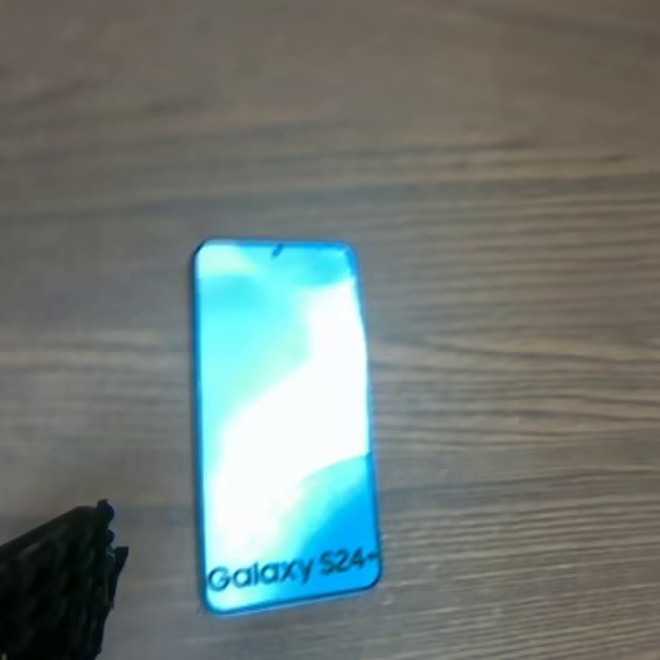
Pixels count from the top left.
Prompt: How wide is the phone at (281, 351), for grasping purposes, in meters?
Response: 0.074

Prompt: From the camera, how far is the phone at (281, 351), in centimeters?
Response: 26.6

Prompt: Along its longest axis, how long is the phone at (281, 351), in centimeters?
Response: 15.7

